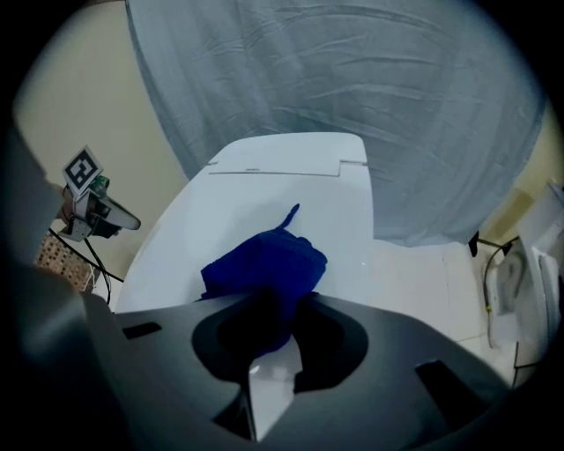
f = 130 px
Looking at this photo, what's the depth of pixel (391, 151)? Reply in plain English.
Answer: From where the picture was taken, pixel (391, 151) is about 32.9cm away.
For this image, determine the depth of pixel (226, 116). Reply in plain English.
Answer: Pixel (226, 116) lies at roughly 43.0cm from the camera.
Please tell me the depth of pixel (273, 254) as seen from the camera. Reply in plain English.
Answer: The camera is separated from pixel (273, 254) by 11.2cm.
Need depth of pixel (174, 140) from the camera. Reply in plain English.
Answer: Seen from the camera, pixel (174, 140) lies at a depth of 62.6cm.
I'd like the distance from the camera to pixel (292, 261). Reply in plain English.
Answer: The range from the camera to pixel (292, 261) is 10.7cm.
Would you say pixel (248, 176) is behind pixel (274, 99), depth-wise, from the camera's view?
Answer: No.
Based on this photo, what's the distance between pixel (174, 140) and pixel (391, 151)? Reply in plain English.
Answer: Between pixel (174, 140) and pixel (391, 151), the distance is 112.8cm.
